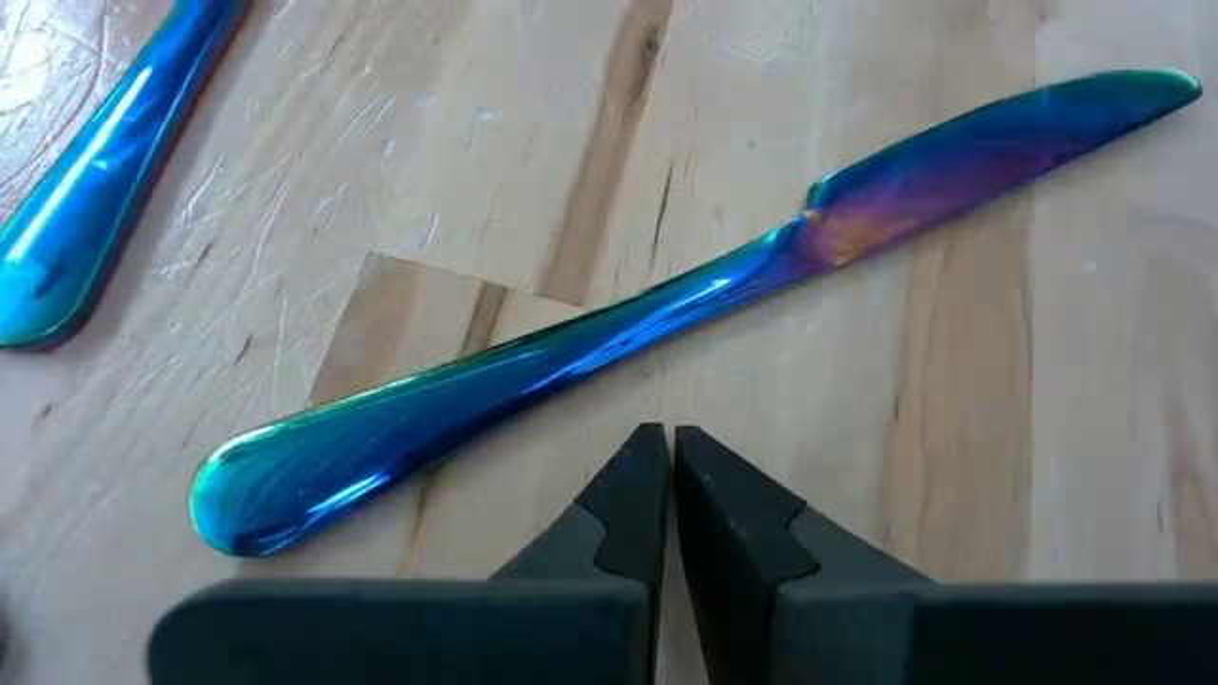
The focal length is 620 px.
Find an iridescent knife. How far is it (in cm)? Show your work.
Location: (665, 313)
Edge pixels: (195, 524), (1119, 70)
Apparent size = √((1119 − 195)² + (524 − 70)²) = 1030 px
Actual size ≈ 20.6 cm
Distance from the camera = focal length × actual size ÷ apparent size = 620 × 20.6 ÷ 1030 = 12.4 cm
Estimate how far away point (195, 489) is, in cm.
10.4
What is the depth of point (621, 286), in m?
0.124
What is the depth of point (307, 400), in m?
0.114
